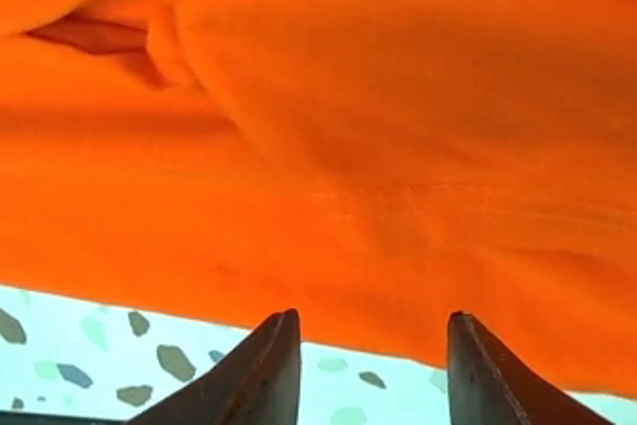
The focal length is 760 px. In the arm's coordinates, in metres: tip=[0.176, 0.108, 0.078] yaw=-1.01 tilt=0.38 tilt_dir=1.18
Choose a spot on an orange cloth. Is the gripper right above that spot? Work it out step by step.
Orange cloth: pixel (582, 58)
Spot straight below the gripper: (426, 186)
Gap right in the picture ≈ 0.035 m
Gap up in the picture ≈ 0.039 m
Picture right, in the arm's axes = (cos(yaw), sin(yaw)) = (cos(-1.01), sin(-1.01)) = (0.532, -0.847)
Picture up, in the arm's axes = (-sin(yaw), cos(yaw)) = (0.847, 0.532)
Move = gap right * picture right + gap up * picture up = 0.035 * (0.532, -0.847) + 0.039 * (0.847, 0.532) = (0.052, -0.009) m
New position = tip + move = (0.176, 0.108) + (0.052, -0.009) = (0.228, 0.099) m
Distance to move = sqrt(0.052^2 + (-0.009)^2) = 0.053 m
Lined up (within 0.02 m)? 0.053 >= 0.02, so no
